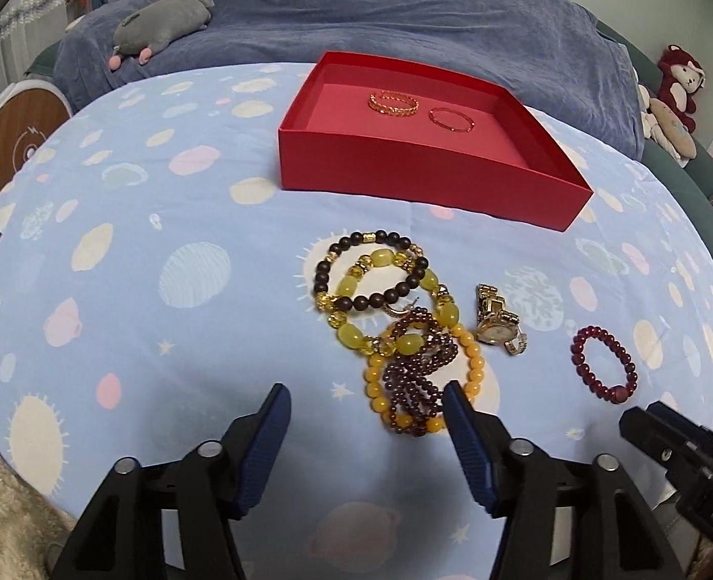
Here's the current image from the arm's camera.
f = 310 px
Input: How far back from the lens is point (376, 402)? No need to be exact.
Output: 14 cm.
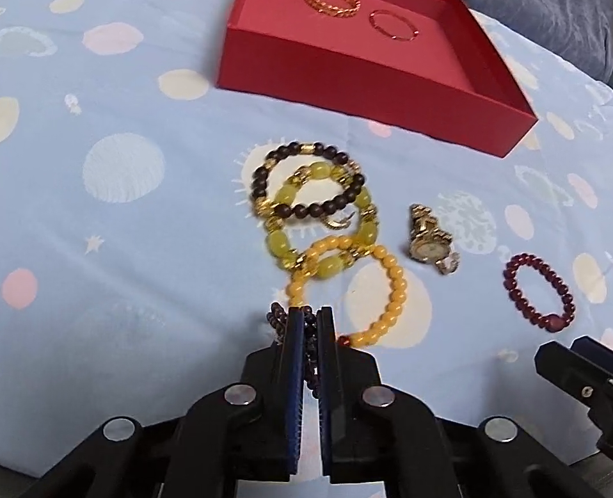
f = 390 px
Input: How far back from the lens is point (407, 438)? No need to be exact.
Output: 6 cm.
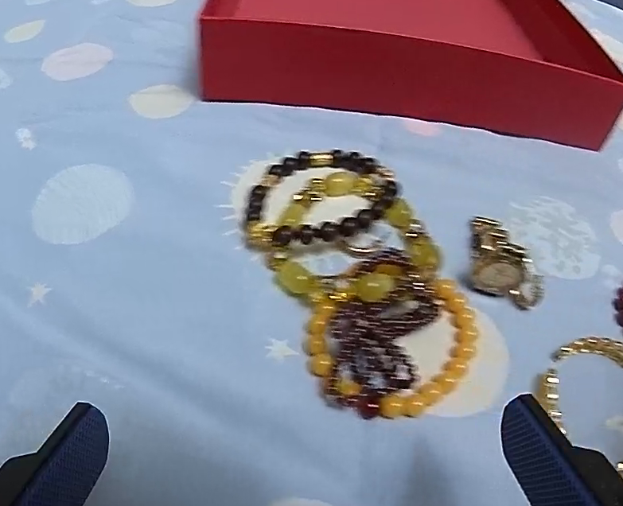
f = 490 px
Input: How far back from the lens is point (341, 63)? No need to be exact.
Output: 23 cm.
